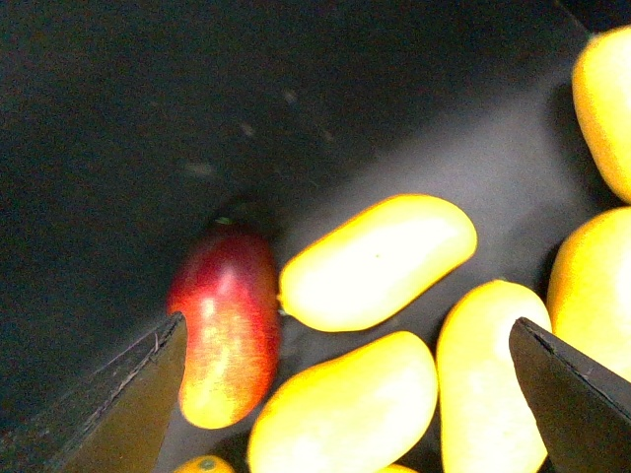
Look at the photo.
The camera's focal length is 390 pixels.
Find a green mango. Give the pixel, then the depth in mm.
I'd need a view that shows the green mango, and this one doesn't.
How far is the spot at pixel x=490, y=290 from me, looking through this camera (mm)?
225 mm
